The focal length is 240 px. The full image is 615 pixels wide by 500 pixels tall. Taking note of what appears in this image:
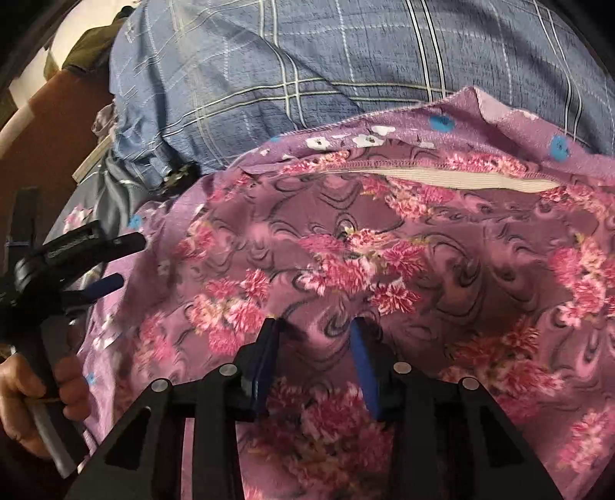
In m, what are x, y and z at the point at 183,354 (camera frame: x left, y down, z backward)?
(0.093, 0.067, -0.144)

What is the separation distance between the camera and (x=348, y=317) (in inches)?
5.02

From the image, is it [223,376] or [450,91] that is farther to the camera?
[450,91]

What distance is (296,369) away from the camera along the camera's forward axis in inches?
4.67

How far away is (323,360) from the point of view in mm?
119

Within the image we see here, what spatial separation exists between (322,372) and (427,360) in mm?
56

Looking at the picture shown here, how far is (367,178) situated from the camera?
177 mm

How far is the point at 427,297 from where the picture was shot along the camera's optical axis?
121 millimetres

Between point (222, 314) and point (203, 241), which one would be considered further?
point (203, 241)

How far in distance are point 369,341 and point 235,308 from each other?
3.63 inches

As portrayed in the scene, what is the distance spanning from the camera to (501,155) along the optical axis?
130mm

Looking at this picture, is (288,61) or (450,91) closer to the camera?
(450,91)

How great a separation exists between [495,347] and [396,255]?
3.18 inches

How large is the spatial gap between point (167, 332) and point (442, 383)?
19.1cm

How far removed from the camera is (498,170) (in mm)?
130

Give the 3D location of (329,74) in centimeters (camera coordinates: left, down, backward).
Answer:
(-1.7, -18.5, -18.0)

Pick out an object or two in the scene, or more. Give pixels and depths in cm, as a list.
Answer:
- white elastic waistband (442, 179): 15.5 cm

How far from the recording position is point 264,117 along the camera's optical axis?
23.3 centimetres
